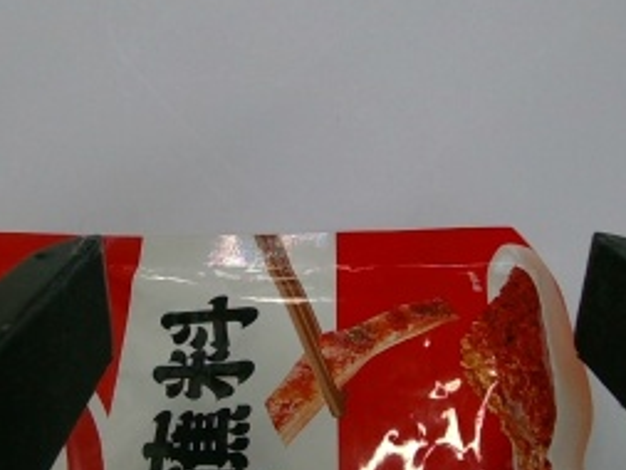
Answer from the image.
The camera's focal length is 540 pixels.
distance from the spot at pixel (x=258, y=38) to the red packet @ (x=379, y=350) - 5.7 in
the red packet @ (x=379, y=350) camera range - 5.2 in
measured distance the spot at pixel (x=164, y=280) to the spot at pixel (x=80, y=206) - 1.8 in
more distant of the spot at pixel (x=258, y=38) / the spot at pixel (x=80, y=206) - the spot at pixel (x=258, y=38)
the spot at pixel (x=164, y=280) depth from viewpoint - 5.9 in
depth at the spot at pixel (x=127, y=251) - 6.2 in
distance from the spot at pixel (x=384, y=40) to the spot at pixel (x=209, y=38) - 2.8 in
